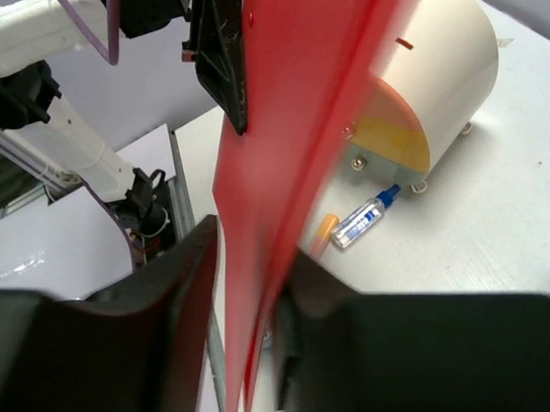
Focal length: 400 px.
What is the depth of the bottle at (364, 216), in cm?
60.9
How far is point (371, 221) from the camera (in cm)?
59.2
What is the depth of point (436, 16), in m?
0.46
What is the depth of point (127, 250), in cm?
78.9
